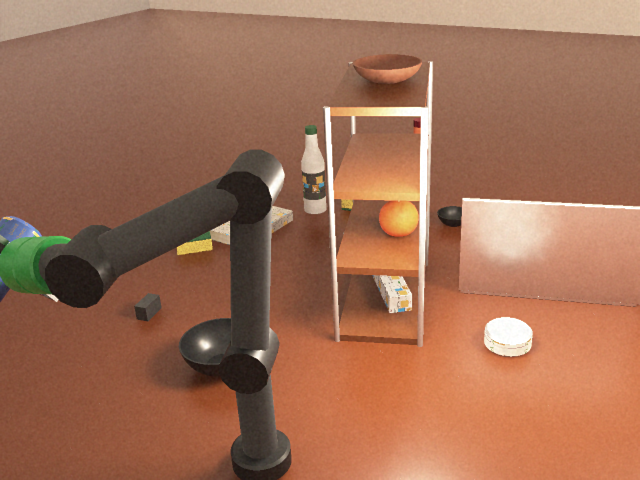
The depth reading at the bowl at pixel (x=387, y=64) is 1.3 m.
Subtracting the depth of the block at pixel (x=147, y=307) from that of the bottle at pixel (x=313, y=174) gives 0.4 m.
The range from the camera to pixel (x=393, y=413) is 1.1 m.
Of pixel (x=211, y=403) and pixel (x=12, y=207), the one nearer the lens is pixel (x=211, y=403).
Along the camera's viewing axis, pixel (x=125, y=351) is 1.3 m out.
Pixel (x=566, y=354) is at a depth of 1.3 m.
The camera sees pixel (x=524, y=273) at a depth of 1.4 m.
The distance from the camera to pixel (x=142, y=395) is 1.2 m.
